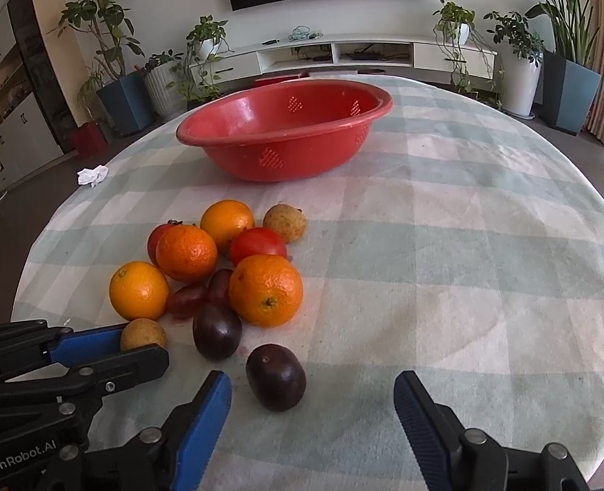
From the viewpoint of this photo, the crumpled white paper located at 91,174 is 0.358 metres away.
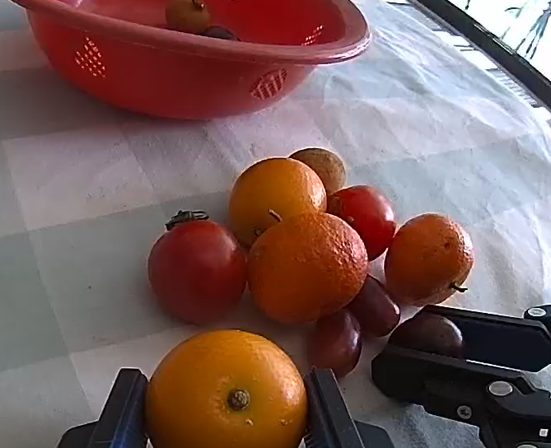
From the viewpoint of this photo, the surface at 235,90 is 0.212 metres away.
